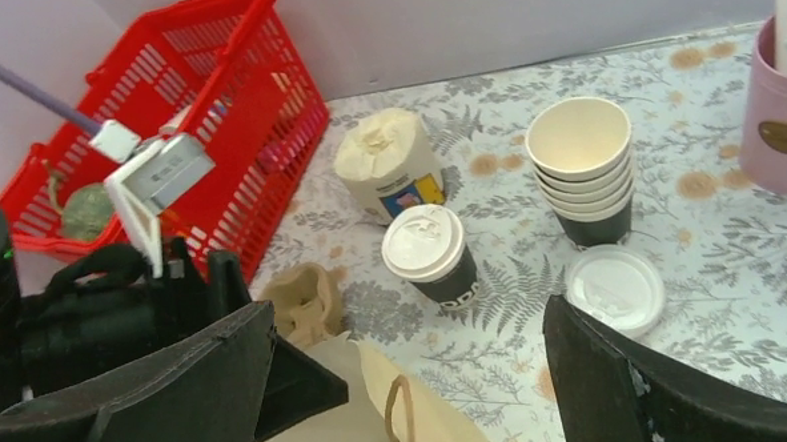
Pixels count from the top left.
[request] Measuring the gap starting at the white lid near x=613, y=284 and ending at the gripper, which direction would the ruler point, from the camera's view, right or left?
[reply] left
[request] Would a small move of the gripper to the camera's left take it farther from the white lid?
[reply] yes
